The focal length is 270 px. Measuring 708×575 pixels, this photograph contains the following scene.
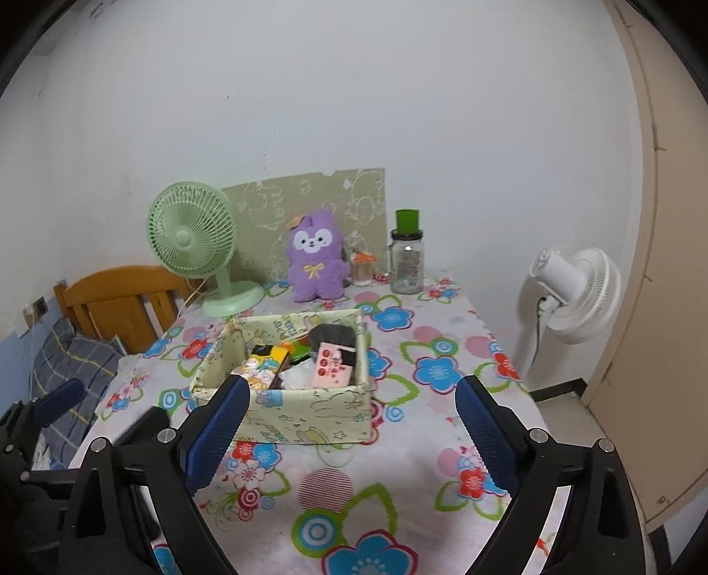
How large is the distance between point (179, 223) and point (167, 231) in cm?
4.1

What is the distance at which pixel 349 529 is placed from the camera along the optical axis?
7.82 inches

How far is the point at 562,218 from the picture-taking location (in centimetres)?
65.6

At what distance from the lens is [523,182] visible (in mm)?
619

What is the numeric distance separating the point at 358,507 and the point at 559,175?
3.127 feet

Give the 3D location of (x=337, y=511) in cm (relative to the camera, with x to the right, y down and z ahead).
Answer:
(-1.5, 21.3, 21.7)

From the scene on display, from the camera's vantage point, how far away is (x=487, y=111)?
0.532 meters

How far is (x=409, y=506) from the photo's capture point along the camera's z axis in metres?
0.216

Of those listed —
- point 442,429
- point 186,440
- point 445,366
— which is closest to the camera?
point 186,440

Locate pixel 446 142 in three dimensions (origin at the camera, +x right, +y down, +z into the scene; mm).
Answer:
(243, -416, 586)

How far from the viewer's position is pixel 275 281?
2.516ft

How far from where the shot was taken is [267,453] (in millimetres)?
285

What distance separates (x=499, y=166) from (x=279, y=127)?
0.596m

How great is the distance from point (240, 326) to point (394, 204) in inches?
19.38

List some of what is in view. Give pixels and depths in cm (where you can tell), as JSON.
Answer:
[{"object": "white standing fan", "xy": [575, 292], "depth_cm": 55.7}, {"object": "beige door", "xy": [664, 266]}]

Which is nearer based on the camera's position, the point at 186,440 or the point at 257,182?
the point at 186,440

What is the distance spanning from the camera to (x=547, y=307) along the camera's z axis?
62.4cm

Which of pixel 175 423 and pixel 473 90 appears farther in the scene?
pixel 473 90
